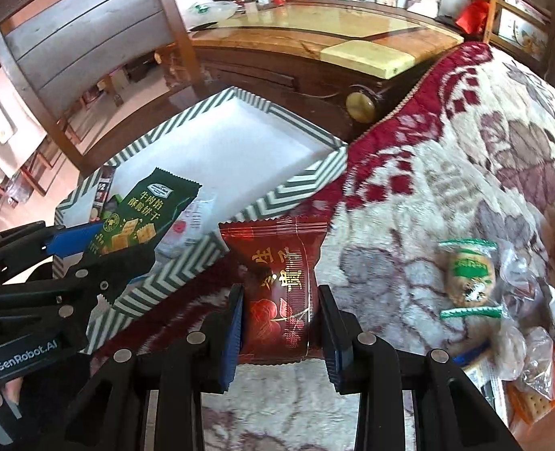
Compared with the red snack packet at [279, 289], is the spot at [192, 420] farther from the camera? Answer yes or no. no
When you look at this picture and think about how far things are from the camera, which would you say is nearer, the wooden table at [323, 35] or the flowered blanket at [464, 164]? the flowered blanket
Range to the spot at [349, 70]? Report lengths in mm. No need to be exact. 450 mm
What distance is the spot at [194, 247] from the camera at? Report lengths in mm. No need to be exact. 178 mm
Can you tell if the spot at [373, 123] is more than 200 mm away from the camera? Answer yes or no. yes
In terms of depth, which comes first from the camera: the spot at [413, 385] or the spot at [442, 156]? the spot at [413, 385]
How far off is the flowered blanket at [464, 164] from the red snack packet at [279, 289]? Report lengths in mm. No need to be exact. 301 mm
